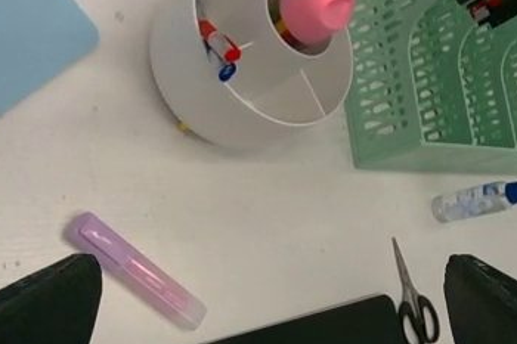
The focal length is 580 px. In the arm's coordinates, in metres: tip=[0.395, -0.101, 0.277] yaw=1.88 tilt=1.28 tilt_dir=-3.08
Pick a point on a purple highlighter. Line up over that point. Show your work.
Purple highlighter: at (87, 232)
Spot straight below the gripper: (10, 337)
Gap right in the picture ≈ 0.037 m
Gap up in the picture ≈ 0.071 m
Picture right, in the arm's axes = (cos(yaw), sin(yaw)) = (cos(1.88), sin(1.88)) = (-0.304, 0.953)
Picture up, in the arm's axes = (-sin(yaw), cos(yaw)) = (-0.953, -0.304)
Move = gap right × picture right + gap up × picture up = 0.037 × (-0.304, 0.953) + 0.071 × (-0.953, -0.304) = (-0.079, 0.014) m
New position = tip + move = (0.395, -0.101) + (-0.079, 0.014) = (0.316, -0.087) m
Distance to move = √((-0.079)² + 0.014²) = 0.080 m
Lined up already (within 0.02 m)? 0.080 ≥ 0.02, so no
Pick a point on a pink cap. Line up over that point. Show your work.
Pink cap: at (316, 6)
Spot straight below the gripper: (10, 337)
Gap right in the picture ≈ 0.124 m
Gap up in the picture ≈ 0.207 m
Picture right, in the arm's axes = (cos(yaw), sin(yaw)) = (cos(1.88), sin(1.88)) = (-0.304, 0.953)
Picture up, in the arm's axes = (-sin(yaw), cos(yaw)) = (-0.953, -0.304)
Move = gap right × picture right + gap up × picture up = 0.124 × (-0.304, 0.953) + 0.207 × (-0.953, -0.304) = (-0.235, 0.055) m
New position = tip + move = (0.395, -0.101) + (-0.235, 0.055) = (0.160, -0.046) m
Distance to move = √((-0.235)² + 0.055²) = 0.241 m
Lined up already (within 0.02 m)? 0.241 ≥ 0.02, so no
